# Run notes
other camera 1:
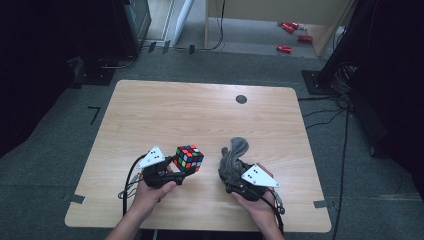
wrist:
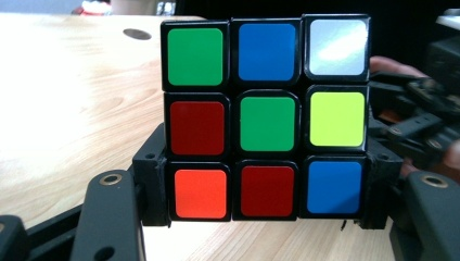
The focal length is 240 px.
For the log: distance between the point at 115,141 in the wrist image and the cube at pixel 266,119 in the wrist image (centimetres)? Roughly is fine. 20
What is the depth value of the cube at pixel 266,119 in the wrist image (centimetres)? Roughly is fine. 7
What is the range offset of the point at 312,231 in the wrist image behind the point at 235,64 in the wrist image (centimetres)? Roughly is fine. 15
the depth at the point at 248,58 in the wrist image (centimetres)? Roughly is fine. 7
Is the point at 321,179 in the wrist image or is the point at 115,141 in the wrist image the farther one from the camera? point at 115,141 in the wrist image
